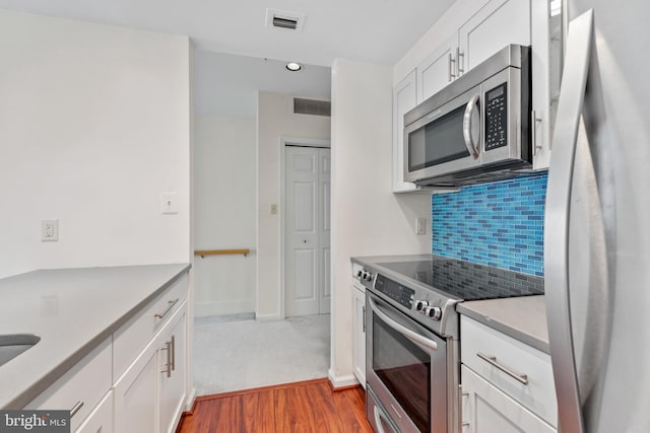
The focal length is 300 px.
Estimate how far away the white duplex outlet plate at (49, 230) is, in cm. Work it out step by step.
Edges: (49, 219), (49, 242)
True size ≈ 12.4 cm
Size in pixels = 242 - 219 = 23 px
Distance = focal length × true size / size in pixels = 300 × 12.4 / 23 = 161.7 cm
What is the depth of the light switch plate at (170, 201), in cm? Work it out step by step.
Edges: (170, 191), (170, 214)
True size ≈ 13.6 cm
Size in pixels = 214 - 191 = 23 px
Distance = focal length × true size / size in pixels = 300 × 13.6 / 23 = 177.4 cm
